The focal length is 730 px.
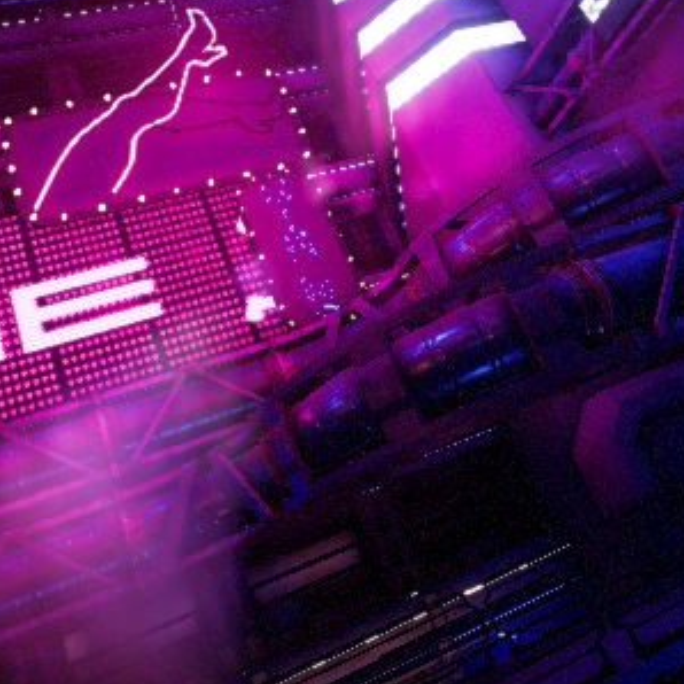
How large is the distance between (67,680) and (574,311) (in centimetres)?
1594

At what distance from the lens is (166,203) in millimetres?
23272

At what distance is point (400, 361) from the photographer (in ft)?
43.9

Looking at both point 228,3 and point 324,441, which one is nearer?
point 324,441

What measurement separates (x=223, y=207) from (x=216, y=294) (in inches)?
125

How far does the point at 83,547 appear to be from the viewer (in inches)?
702

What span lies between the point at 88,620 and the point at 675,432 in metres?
15.5

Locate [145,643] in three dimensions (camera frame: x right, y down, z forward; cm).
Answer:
(-532, 784, 2086)

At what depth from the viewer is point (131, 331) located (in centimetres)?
2154

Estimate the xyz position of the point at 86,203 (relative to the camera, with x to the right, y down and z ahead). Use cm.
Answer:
(-820, -450, 2255)

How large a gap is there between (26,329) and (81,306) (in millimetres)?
1653

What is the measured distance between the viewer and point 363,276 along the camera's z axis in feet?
85.1

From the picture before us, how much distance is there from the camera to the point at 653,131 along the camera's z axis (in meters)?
15.6

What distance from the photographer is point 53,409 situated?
18875 millimetres

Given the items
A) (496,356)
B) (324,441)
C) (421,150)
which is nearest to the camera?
(496,356)

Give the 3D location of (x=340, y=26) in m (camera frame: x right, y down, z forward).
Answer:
(-0.05, -11.72, 25.67)

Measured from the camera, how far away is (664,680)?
32.9ft

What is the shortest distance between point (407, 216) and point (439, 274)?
337 inches

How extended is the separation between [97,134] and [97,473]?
453 inches

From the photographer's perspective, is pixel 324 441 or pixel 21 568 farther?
pixel 21 568

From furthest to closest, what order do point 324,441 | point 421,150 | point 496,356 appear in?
point 421,150, point 324,441, point 496,356

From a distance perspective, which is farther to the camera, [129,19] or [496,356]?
[129,19]

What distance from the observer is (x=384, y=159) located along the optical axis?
26.0m
